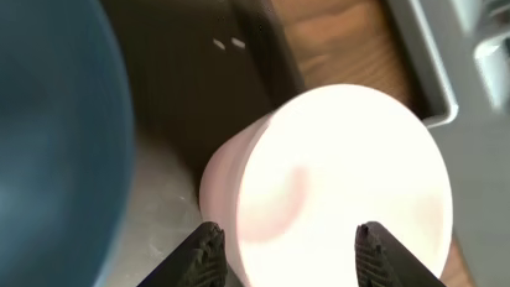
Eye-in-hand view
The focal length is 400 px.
Is the pink cup right of the gripper or left of it?
=> right
Along the approach axis only, how far from the fingertips to the pink cup? Give it in mm. Just the number.
=> 27
